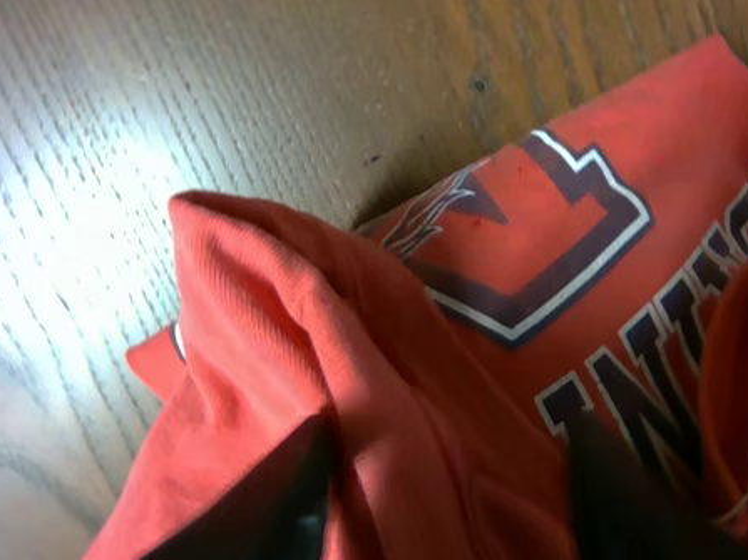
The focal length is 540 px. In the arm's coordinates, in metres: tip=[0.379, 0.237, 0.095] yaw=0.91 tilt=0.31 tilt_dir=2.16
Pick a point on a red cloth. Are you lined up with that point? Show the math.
Red cloth: pixel (574, 244)
Spot straight below the gripper: (436, 415)
Gap right in the picture ≈ 0.037 m
Gap up in the picture ≈ 0.032 m
Picture right, in the arm's axes = (cos(yaw), sin(yaw)) = (cos(0.91), sin(0.91)) = (0.614, 0.790)
Picture up, in the arm's axes = (-sin(yaw), cos(yaw)) = (-0.790, 0.614)
Move = gap right × picture right + gap up × picture up = 0.037 × (0.614, 0.790) + 0.032 × (-0.790, 0.614) = (-0.003, 0.049) m
New position = tip + move = (0.379, 0.237) + (-0.003, 0.049) = (0.376, 0.286) m
Distance to move = √((-0.003)² + 0.049²) = 0.049 m
Lined up (within 0.02 m)? 0.049 ≥ 0.02, so no
